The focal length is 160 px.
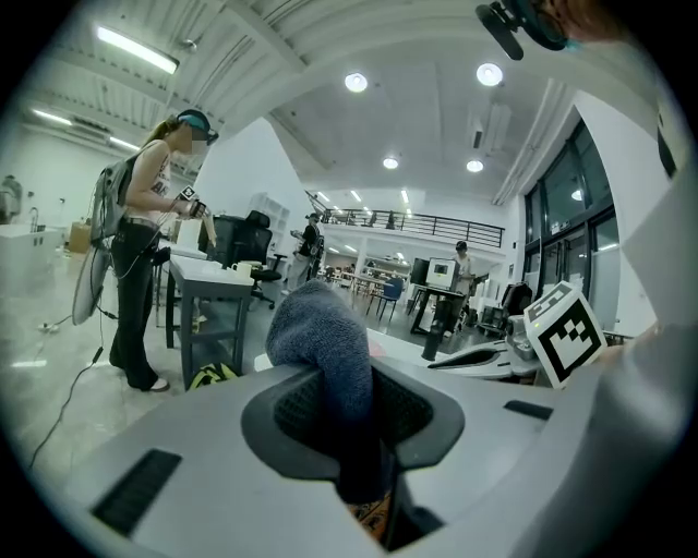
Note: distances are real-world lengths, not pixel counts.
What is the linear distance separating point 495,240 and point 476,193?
2.099 meters

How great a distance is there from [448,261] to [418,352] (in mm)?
2322

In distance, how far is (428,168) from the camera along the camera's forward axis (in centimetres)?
533.8

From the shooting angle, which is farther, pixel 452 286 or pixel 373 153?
pixel 373 153

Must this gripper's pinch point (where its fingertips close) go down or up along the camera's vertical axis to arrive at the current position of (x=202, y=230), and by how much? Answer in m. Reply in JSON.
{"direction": "up", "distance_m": 0.703}

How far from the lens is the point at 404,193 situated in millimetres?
6316

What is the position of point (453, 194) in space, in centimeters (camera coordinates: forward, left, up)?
(576.2, -433.9, 341.2)

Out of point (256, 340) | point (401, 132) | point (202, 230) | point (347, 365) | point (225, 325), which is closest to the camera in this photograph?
point (347, 365)

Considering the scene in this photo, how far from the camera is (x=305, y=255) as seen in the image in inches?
115.20

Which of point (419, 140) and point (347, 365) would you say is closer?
point (347, 365)

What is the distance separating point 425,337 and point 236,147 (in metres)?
4.456

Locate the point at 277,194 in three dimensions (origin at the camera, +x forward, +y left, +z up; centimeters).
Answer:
(344.7, 163.3, 191.7)

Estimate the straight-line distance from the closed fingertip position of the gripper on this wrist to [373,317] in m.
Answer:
2.896

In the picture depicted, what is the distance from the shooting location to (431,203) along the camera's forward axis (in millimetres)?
6124

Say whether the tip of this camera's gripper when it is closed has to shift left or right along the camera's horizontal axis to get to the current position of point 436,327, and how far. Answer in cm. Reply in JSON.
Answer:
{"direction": "right", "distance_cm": 25.2}

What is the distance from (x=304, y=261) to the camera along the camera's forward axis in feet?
9.617

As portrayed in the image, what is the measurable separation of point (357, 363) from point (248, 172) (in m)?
3.684

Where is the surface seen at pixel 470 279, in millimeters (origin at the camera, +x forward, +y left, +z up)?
(2811, -2395, -52)

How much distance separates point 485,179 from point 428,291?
5.788 m

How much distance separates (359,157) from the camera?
228.94 inches

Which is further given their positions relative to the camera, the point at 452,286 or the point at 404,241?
the point at 404,241

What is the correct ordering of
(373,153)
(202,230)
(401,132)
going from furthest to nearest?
(373,153)
(401,132)
(202,230)

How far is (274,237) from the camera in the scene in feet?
12.015

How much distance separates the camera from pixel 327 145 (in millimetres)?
5568

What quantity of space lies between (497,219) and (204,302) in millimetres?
8307

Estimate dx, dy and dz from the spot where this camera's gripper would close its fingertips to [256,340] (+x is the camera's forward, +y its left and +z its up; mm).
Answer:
(1089, 748, -465)

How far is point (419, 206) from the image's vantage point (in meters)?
6.319
